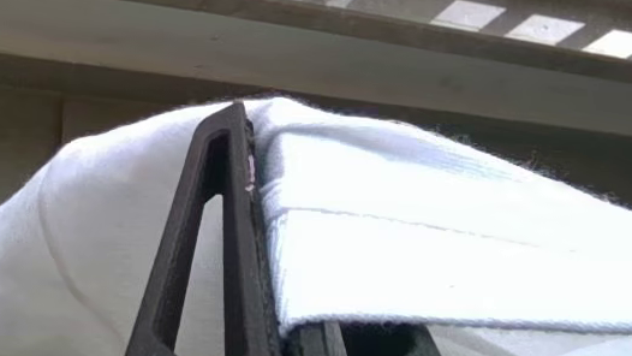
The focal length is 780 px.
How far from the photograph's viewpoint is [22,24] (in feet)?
2.57

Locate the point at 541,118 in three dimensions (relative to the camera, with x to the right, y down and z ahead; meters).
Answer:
(0.314, -0.086, 1.178)

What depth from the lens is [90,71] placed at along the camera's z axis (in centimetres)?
90.6

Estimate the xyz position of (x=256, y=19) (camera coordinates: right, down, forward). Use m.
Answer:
(-0.064, -0.165, 0.813)

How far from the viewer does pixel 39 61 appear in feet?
2.84

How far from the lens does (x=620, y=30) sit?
1.02 metres

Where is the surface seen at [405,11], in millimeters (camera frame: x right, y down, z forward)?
(92, -180, 863)

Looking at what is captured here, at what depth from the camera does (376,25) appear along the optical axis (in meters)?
0.86

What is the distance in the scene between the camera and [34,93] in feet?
3.07

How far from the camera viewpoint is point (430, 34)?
887mm

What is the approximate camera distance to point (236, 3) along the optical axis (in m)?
0.78

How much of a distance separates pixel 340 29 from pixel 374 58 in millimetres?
95

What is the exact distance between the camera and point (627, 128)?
1.26m
